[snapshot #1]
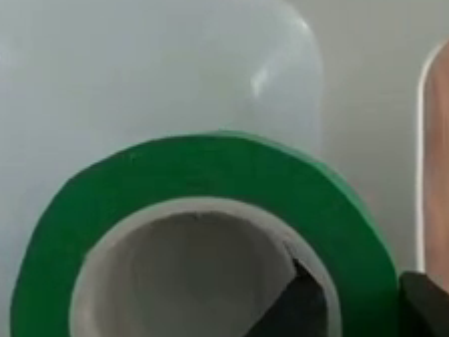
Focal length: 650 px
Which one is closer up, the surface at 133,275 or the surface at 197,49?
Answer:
the surface at 133,275
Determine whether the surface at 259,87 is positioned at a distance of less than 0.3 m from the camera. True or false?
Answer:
true
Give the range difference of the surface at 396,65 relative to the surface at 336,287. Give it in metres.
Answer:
0.038 m
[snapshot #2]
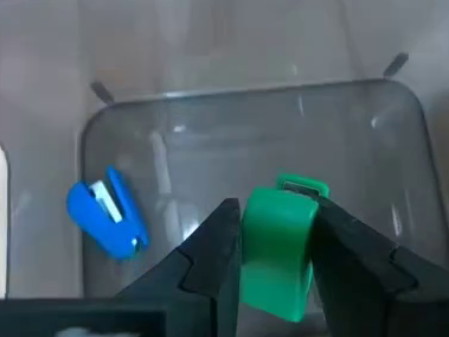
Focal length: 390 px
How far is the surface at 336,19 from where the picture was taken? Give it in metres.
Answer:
0.145 m
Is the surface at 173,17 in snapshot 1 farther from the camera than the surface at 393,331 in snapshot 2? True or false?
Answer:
true
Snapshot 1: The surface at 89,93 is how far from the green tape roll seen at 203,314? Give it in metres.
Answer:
0.061 m
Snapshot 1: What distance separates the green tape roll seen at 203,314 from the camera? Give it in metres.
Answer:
0.149 m
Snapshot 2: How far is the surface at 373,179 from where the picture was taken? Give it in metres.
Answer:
0.187 m
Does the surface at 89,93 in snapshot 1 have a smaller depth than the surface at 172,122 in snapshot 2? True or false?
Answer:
true
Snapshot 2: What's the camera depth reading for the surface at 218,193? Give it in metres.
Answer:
0.189 m
